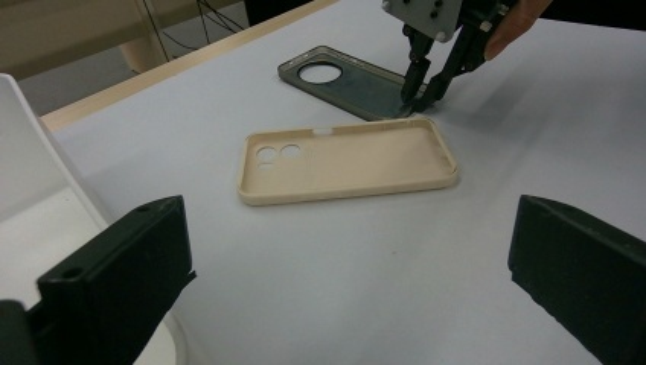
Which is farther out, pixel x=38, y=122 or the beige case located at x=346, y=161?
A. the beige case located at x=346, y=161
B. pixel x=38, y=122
A.
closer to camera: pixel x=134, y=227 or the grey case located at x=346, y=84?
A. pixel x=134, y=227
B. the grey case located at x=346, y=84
A.
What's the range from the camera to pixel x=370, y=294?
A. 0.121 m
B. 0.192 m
B.
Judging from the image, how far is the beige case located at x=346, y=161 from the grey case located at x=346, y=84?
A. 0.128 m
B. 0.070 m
A.
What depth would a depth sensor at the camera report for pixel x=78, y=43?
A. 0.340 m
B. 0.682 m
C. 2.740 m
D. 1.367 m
D.
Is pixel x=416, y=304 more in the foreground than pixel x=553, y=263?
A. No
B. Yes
A.
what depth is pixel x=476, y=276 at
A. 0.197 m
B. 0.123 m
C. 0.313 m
A.
